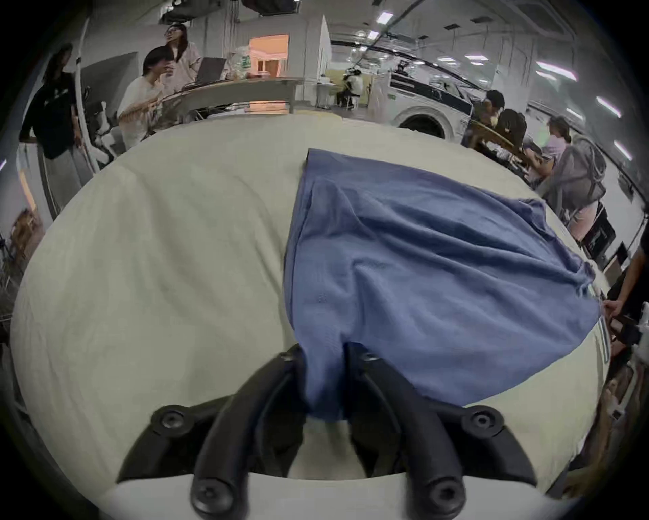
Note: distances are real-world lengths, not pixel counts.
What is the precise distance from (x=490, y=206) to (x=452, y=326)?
0.837 feet

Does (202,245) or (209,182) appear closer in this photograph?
(202,245)

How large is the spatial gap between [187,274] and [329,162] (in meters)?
0.205

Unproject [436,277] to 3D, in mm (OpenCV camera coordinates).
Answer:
(117, 17, 180)

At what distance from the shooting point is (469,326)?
0.469 feet

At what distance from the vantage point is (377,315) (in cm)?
15.2

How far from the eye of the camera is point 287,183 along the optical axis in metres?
0.215

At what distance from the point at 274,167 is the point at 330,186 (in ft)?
0.294

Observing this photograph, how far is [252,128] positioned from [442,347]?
1.949ft

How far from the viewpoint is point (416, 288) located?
0.555ft

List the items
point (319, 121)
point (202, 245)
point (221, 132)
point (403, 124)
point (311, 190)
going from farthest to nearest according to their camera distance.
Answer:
point (403, 124), point (319, 121), point (221, 132), point (311, 190), point (202, 245)

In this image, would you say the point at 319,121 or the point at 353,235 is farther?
the point at 319,121

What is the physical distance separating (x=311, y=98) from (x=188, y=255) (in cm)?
601.6

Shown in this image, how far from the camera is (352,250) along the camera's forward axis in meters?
0.188

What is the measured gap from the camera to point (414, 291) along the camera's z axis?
16.7 centimetres

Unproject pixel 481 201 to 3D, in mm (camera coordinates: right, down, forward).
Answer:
(273, -102, 254)

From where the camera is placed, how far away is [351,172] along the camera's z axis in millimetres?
238

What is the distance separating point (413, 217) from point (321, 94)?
236.66 inches

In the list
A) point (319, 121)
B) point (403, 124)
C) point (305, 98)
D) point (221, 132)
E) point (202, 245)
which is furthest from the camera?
point (305, 98)

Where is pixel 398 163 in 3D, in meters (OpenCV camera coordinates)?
(0.138, -0.181, 0.312)

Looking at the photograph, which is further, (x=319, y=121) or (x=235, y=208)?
(x=319, y=121)

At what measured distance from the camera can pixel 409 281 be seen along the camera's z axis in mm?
174

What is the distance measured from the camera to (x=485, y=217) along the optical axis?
9.22 inches
